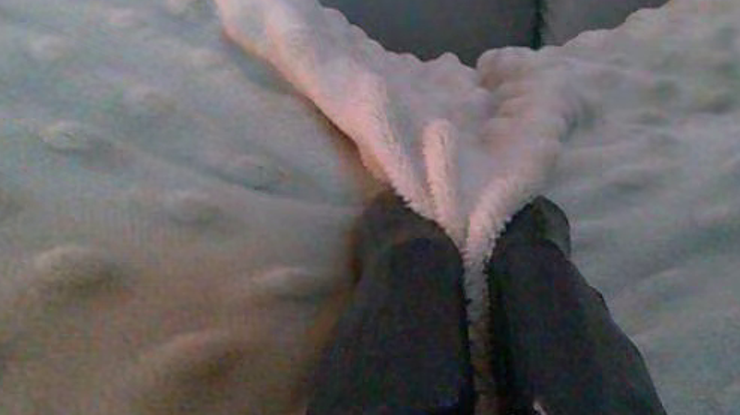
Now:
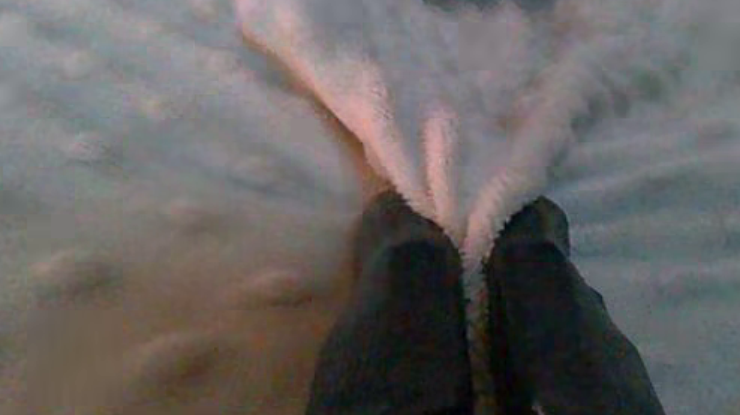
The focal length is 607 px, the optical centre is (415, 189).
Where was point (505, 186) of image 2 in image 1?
moved
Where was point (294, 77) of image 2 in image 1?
moved
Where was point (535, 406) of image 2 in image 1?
on the gripper
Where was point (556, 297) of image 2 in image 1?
on the gripper
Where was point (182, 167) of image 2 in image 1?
moved
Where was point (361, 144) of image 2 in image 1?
moved
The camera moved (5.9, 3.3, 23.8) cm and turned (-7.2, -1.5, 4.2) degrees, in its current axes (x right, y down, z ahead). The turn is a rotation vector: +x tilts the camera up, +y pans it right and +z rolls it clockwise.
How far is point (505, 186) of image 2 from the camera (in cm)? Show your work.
In image 1: it moved, so can't triangulate
Depth ≈ 8.9 cm
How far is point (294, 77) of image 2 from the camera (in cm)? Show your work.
In image 1: it moved, so can't triangulate
Depth ≈ 11.9 cm
